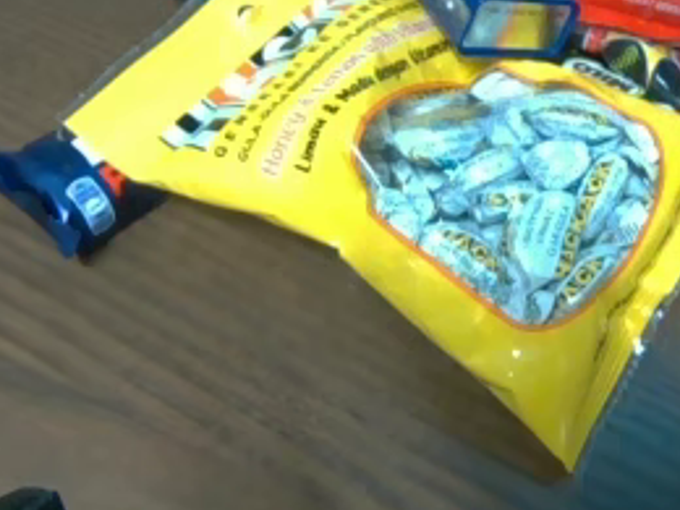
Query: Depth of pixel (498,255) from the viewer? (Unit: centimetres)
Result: 21.0 cm
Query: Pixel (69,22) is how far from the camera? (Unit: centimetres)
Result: 28.7 cm
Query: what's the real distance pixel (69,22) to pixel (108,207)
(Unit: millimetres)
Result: 89 mm
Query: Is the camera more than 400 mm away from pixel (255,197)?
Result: no
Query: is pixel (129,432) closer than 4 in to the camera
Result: no
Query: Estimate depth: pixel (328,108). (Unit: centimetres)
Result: 21.8 cm
